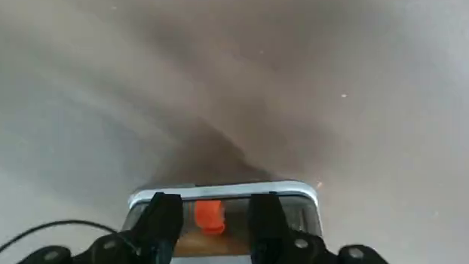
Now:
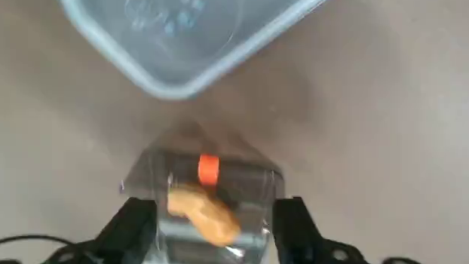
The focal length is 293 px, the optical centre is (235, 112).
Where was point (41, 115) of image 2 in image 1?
out of view
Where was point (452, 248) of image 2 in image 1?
out of view
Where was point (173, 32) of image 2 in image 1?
out of view
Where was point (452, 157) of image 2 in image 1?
out of view
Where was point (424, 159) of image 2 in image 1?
out of view
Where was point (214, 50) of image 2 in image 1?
out of view
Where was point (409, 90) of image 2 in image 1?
out of view
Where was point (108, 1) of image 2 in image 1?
out of view
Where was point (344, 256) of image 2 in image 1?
on the gripper
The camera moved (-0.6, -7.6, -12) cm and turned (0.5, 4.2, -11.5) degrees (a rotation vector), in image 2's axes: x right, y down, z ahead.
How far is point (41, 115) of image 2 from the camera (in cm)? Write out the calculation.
Same point in image 1: out of view, so can't triangulate
Depth by eye ≈ 25.3 cm
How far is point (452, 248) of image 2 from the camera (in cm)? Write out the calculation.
Same point in image 1: out of view, so can't triangulate
Depth by eye ≈ 28.5 cm
